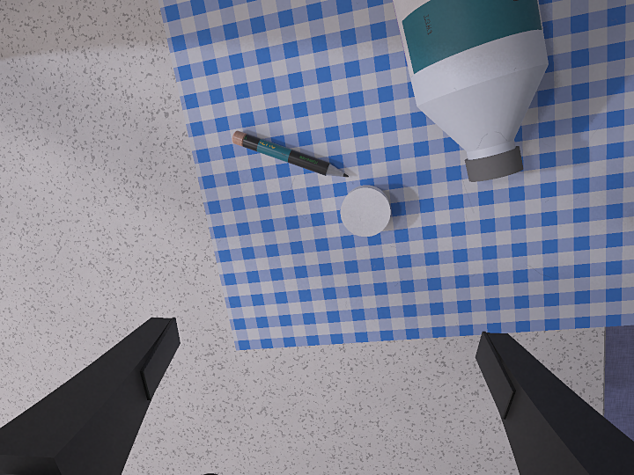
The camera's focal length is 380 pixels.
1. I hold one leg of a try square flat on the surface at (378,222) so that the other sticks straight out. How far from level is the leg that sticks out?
roughly 90 degrees
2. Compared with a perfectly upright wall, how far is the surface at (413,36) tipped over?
roughly 28 degrees
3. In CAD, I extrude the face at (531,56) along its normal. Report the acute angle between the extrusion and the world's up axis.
roughly 33 degrees
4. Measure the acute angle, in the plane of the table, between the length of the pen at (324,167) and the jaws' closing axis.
roughly 17 degrees
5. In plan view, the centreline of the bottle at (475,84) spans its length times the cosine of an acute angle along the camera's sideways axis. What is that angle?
roughly 74 degrees
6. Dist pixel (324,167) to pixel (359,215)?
roughly 4.2 centimeters
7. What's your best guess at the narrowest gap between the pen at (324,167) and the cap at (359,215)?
roughly 0.9 centimeters
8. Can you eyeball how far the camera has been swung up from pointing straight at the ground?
roughly 17 degrees
